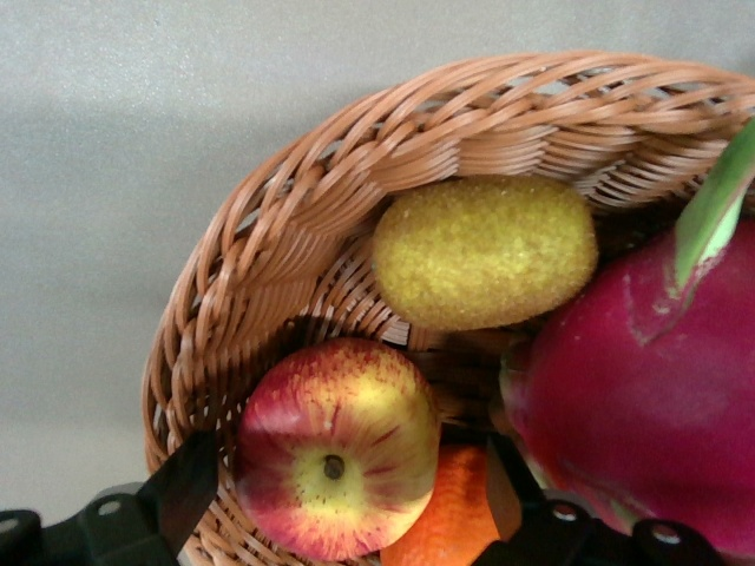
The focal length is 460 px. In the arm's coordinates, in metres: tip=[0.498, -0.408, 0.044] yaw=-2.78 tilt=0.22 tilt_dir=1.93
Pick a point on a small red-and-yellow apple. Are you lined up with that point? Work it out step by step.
Small red-and-yellow apple: at (333, 447)
Spot straight below the gripper: (352, 460)
Offset right in the picture ≈ -0.004 m
Offset up in the picture ≈ 0.022 m
Picture right, in the arm's axes = (cos(yaw), sin(yaw)) = (cos(-2.78), sin(-2.78)) = (-0.935, -0.354)
Picture up, in the arm's axes = (-sin(yaw), cos(yaw)) = (0.354, -0.935)
Move = offset right * picture right + offset up * picture up = -0.004 * (-0.935, -0.354) + 0.022 * (0.354, -0.935) = (0.012, -0.019) m
Target = tip + move = (0.498, -0.408) + (0.012, -0.019) = (0.510, -0.427) m
Length of the move = sqrt(0.012^2 + (-0.019)^2) = 0.022 m
Lined up (within 0.02 m)? 0.022 >= 0.02, so no
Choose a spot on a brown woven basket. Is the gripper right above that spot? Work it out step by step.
Brown woven basket: at (283, 225)
Spot straight below the gripper: (352, 460)
Offset right in the picture ≈ -0.014 m
Offset up in the picture ≈ 0.089 m
Picture right, in the arm's axes = (cos(yaw), sin(yaw)) = (cos(-2.78), sin(-2.78)) = (-0.935, -0.354)
Picture up, in the arm's axes = (-sin(yaw), cos(yaw)) = (0.354, -0.935)
Move = offset right * picture right + offset up * picture up = -0.014 * (-0.935, -0.354) + 0.089 * (0.354, -0.935) = (0.045, -0.078) m
Target = tip + move = (0.498, -0.408) + (0.045, -0.078) = (0.543, -0.486) m
Length of the move = sqrt(0.045^2 + (-0.078)^2) = 0.090 m
Lined up (within 0.02 m)? 0.090 >= 0.02, so no
